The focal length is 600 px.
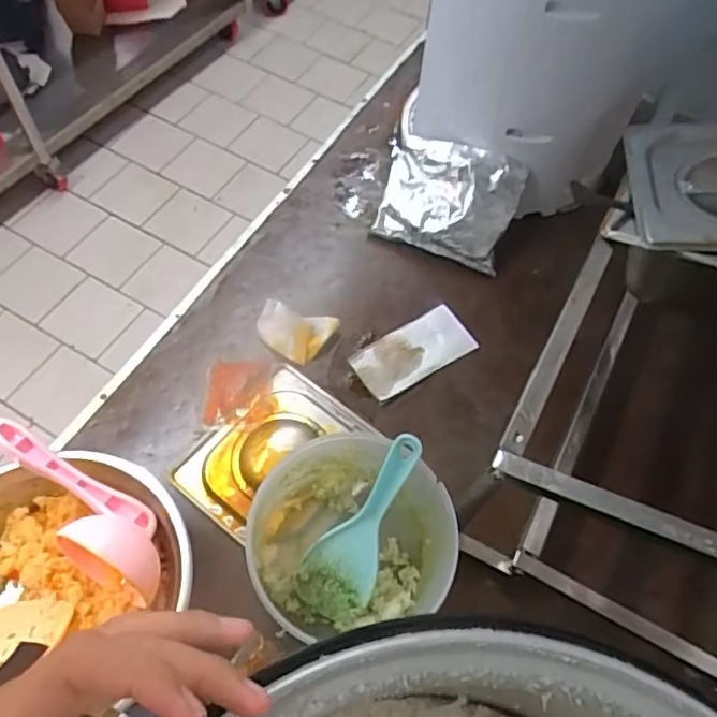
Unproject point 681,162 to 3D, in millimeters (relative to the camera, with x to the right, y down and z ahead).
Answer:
(287, -174, 537)

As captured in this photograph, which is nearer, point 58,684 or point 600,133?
point 58,684

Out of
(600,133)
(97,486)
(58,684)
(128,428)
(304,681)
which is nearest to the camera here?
(58,684)

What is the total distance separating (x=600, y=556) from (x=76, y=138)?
1.778 meters

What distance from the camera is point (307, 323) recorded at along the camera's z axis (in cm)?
69.2

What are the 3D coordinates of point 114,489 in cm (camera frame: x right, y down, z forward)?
(-21.9, 11.8, 54.3)

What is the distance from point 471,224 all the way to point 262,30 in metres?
1.643

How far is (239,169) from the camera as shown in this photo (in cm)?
179.3

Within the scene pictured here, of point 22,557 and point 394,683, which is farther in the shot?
point 22,557

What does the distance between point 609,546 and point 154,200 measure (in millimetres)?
1538

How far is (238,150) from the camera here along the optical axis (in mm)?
1816

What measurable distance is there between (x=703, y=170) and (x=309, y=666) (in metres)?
0.522

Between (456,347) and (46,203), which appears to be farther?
(46,203)

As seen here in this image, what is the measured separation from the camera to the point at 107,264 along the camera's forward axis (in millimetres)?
1625

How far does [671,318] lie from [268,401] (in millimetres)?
457

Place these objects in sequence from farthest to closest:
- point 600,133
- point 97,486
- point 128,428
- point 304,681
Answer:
point 600,133 > point 128,428 > point 97,486 > point 304,681

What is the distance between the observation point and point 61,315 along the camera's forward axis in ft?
5.035

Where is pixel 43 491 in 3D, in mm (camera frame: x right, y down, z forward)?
(-293, 123, 563)

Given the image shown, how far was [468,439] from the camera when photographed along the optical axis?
649mm

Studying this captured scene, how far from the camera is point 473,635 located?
0.865ft

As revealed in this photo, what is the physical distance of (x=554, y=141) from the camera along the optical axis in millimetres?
706

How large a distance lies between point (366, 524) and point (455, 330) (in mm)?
275

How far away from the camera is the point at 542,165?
738 millimetres
